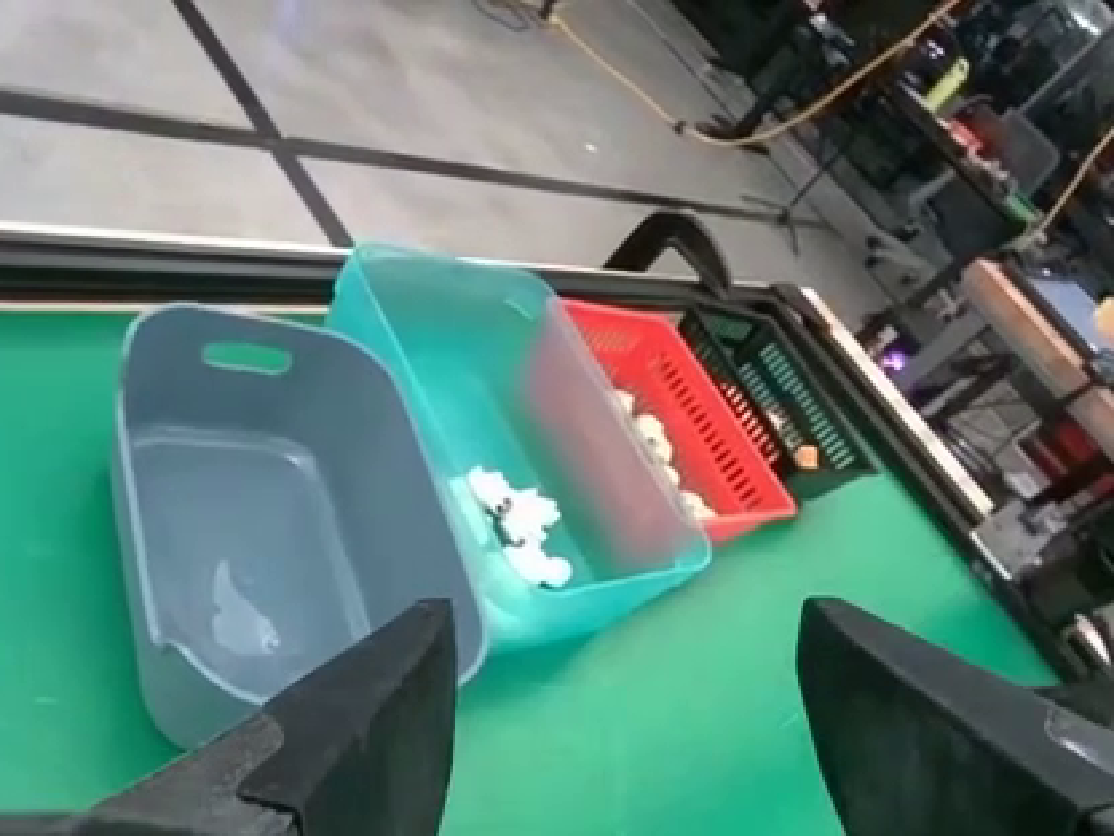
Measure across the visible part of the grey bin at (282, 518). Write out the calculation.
Physical size ~ 11.0 cm
Edge pixels: (120, 541), (427, 467)
Size in pixels = sqrt((427 - 120)**2 + (541 - 467)**2) = 316 px
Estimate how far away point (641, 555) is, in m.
0.42
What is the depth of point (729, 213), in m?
3.97
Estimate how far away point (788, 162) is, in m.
5.07
